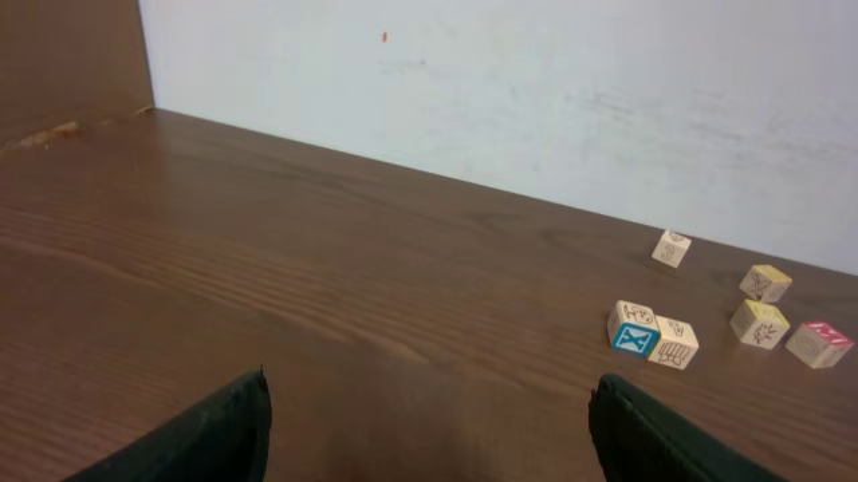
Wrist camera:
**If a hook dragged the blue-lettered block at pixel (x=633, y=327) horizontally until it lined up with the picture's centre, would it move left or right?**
left

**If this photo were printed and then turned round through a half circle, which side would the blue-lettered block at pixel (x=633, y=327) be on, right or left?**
left

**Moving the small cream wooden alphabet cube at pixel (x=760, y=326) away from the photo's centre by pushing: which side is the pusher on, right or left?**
left

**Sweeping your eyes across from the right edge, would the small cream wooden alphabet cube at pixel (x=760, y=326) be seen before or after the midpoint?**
before

